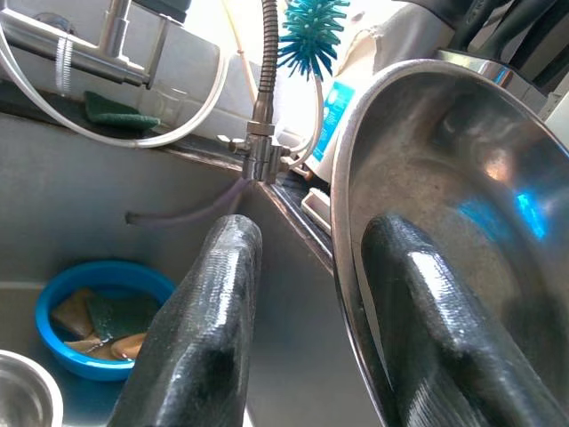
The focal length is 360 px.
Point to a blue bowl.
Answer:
[98,316]

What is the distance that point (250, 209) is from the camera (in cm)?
47.0

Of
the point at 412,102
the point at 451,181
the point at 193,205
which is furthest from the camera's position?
the point at 193,205

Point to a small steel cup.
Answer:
[28,400]

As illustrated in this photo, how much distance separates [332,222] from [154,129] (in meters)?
0.389

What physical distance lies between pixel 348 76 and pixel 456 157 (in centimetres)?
31.0

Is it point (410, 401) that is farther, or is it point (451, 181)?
point (451, 181)

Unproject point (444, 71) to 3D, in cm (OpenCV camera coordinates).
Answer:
(6.8, -6.0, 15.2)

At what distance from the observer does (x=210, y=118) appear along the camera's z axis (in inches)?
18.82

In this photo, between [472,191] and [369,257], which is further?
[472,191]

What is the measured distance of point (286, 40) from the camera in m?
0.308

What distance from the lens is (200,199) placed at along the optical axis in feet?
1.578

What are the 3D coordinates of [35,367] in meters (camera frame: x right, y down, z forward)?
(-0.234, 0.146, 0.327)

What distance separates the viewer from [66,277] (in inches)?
16.40

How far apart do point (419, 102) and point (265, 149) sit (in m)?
0.171

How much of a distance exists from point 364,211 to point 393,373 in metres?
0.079

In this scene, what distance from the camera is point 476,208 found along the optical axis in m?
0.185

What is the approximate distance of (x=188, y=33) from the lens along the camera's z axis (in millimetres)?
415

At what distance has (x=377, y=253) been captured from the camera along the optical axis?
8.8cm
